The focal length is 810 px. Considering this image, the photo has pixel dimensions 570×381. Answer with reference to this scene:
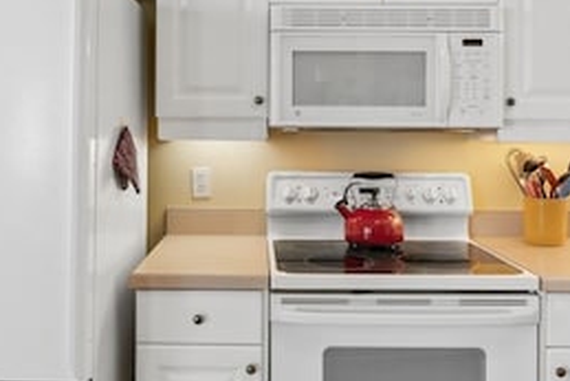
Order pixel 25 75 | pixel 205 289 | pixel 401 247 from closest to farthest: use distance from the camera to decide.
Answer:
pixel 25 75
pixel 205 289
pixel 401 247

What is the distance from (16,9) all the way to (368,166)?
1.55 metres

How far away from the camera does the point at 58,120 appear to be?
1.89m

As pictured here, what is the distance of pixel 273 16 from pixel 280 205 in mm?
682

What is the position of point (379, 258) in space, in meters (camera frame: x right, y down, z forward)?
(0.30, 0.21, 2.59)

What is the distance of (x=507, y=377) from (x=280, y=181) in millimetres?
1027

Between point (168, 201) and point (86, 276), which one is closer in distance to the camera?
point (86, 276)

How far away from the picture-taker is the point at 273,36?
8.63 feet

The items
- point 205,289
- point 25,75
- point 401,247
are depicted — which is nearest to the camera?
point 25,75

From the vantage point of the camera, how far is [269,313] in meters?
2.30

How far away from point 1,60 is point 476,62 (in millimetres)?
1518

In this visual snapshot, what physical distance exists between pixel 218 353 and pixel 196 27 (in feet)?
3.49

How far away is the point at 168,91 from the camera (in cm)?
266

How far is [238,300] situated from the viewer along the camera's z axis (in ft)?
7.60

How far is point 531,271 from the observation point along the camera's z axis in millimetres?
2376

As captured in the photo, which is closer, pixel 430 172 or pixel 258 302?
pixel 258 302

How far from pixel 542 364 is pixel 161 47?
1.52 metres

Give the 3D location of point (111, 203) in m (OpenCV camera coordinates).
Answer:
(-0.48, 0.03, 2.21)

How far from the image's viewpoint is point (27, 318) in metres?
1.93

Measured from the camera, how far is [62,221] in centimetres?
191

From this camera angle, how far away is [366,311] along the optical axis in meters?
2.28

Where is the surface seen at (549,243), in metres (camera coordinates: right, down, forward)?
(0.92, 0.18, 2.87)

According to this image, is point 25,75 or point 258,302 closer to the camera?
point 25,75
